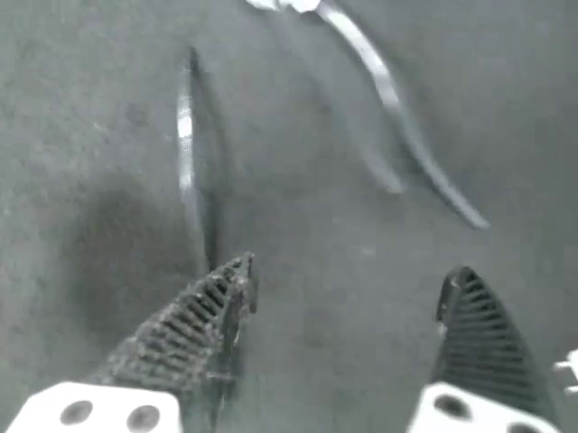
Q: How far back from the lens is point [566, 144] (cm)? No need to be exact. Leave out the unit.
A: 18
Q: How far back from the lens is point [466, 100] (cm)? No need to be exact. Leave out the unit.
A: 17
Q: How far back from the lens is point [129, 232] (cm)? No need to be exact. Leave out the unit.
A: 20
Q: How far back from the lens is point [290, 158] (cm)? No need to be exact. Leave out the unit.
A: 18
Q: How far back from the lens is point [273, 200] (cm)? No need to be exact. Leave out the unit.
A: 19
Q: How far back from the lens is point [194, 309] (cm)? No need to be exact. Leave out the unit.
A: 10
